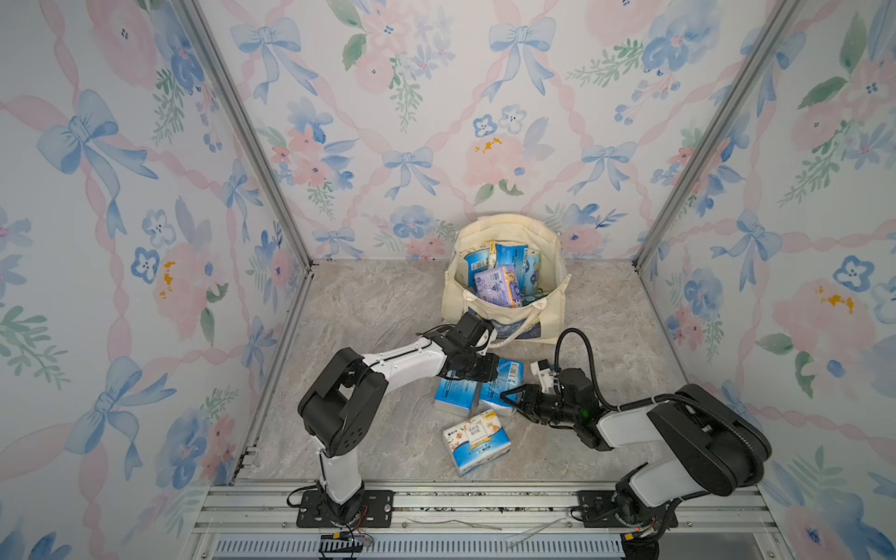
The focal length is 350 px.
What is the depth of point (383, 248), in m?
1.231
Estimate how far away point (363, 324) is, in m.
1.072
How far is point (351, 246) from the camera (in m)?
1.227
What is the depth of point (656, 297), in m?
1.203
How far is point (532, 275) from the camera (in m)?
0.983
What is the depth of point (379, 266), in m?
1.227
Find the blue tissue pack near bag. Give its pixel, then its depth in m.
(477, 261), 0.954 m
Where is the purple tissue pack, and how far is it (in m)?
(503, 285), 0.852 m
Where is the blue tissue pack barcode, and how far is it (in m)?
(505, 255), 0.904 m
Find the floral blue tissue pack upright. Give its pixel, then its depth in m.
(531, 259), 0.966 m
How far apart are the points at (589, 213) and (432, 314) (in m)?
0.601
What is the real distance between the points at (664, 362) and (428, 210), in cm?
83.2
